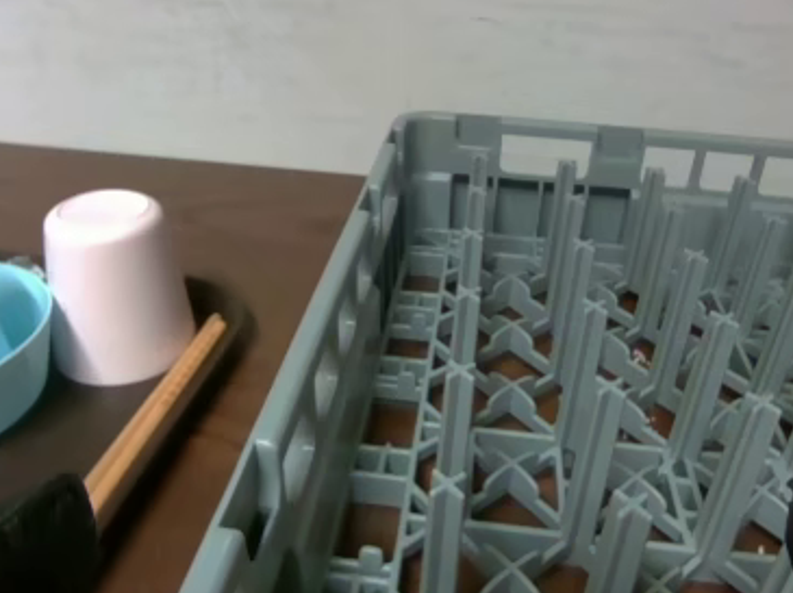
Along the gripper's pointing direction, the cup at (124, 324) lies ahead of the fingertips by 9.2 in.
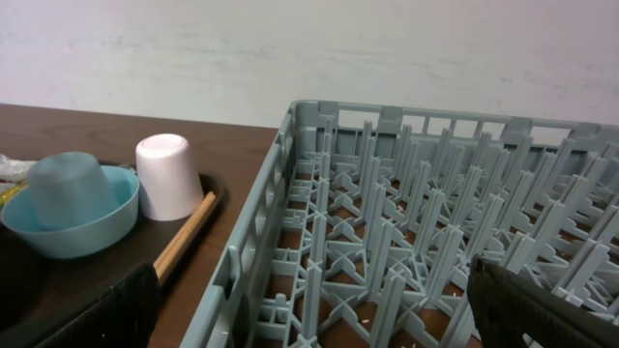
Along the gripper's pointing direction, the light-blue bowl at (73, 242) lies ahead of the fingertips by 6.3 in.
